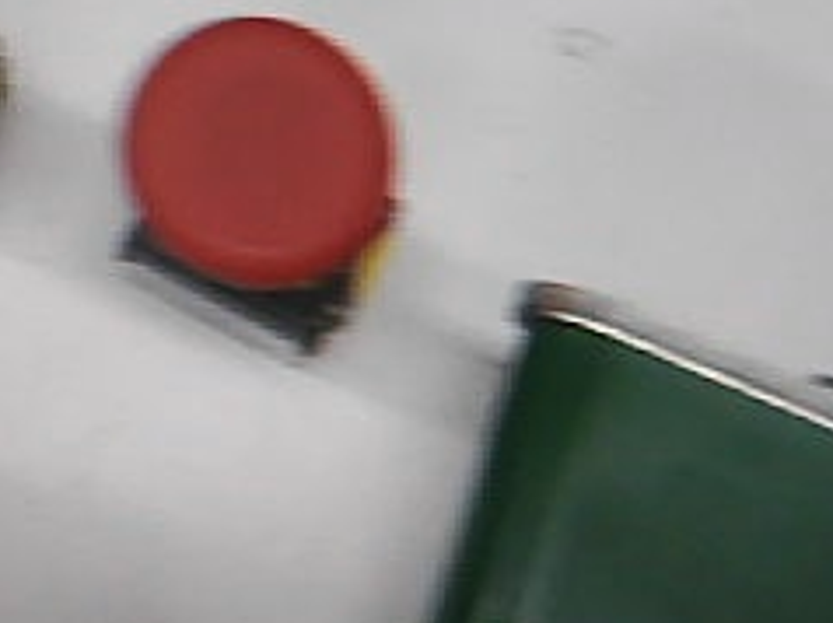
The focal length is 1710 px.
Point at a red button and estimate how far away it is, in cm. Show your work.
Location: (260, 148)
Edges: (259, 19), (259, 288)
Apparent span = 288 - 19 = 269 px
Physical span ≈ 3.7 cm
Depth = focal length · physical span / apparent span = 1710 · 3.7 / 269 = 23.5 cm
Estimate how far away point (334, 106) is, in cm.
23.5
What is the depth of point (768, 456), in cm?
23.5
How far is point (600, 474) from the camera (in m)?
0.23
